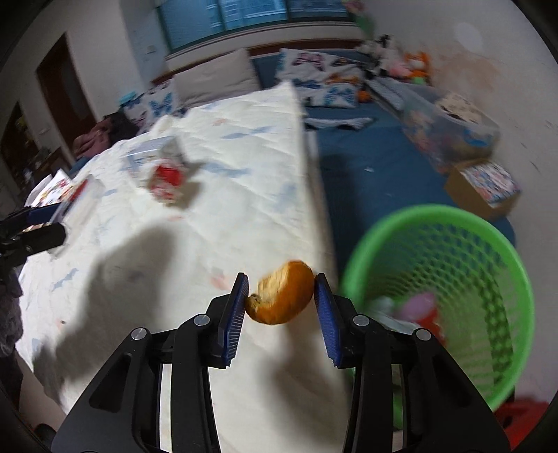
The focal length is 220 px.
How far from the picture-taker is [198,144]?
14.03 inches

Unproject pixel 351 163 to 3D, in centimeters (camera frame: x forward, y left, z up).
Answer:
(74.2, -25.8, 22.6)

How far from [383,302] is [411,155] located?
701 millimetres

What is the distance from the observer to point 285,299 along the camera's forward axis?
0.343 feet

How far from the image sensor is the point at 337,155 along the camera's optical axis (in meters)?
0.785

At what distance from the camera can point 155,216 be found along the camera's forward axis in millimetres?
246

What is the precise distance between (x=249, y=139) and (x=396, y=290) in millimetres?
376

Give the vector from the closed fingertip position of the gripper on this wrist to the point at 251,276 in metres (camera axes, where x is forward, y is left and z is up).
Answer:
(0.044, 0.025, -0.006)

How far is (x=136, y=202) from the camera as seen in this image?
27.7cm

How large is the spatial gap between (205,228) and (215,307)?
141 mm

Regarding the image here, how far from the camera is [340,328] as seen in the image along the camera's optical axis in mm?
76

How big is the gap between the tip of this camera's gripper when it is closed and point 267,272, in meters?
0.046

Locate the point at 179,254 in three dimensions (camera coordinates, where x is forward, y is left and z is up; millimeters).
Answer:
(200, 104, -31)

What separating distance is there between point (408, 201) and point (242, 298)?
2.127 ft

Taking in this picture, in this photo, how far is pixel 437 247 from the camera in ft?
0.844

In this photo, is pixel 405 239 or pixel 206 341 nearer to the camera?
pixel 206 341

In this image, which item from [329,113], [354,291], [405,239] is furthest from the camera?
[329,113]

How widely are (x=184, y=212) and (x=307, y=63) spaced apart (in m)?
1.399

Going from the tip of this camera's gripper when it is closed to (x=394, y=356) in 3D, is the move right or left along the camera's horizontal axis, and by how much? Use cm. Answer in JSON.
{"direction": "right", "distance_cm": 4.2}

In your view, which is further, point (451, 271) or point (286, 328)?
point (451, 271)

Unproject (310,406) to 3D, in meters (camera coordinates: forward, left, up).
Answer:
(0.102, -0.019, -0.119)

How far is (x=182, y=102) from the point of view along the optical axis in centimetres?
132.5

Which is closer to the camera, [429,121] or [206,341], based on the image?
[206,341]

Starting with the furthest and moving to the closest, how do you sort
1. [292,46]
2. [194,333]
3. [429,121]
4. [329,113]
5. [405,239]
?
[292,46]
[329,113]
[429,121]
[405,239]
[194,333]

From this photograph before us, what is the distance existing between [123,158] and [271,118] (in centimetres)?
26.8

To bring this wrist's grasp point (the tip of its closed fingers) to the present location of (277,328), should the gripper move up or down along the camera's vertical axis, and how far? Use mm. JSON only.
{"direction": "down", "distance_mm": 39}

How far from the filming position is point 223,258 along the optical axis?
0.620 feet
